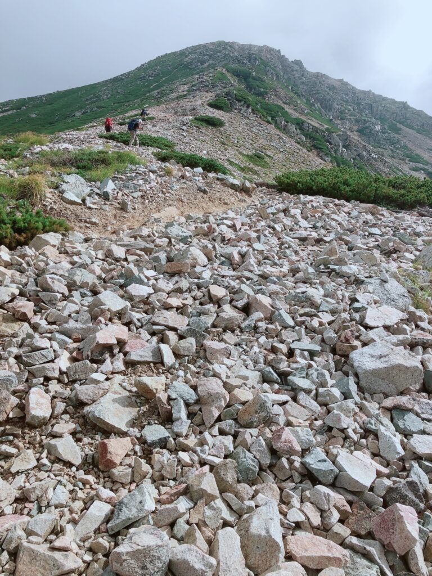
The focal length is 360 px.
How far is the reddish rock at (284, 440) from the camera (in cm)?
308.4
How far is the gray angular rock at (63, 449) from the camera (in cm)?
291.6
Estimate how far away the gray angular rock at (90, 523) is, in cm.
245.7
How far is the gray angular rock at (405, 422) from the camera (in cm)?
360.9
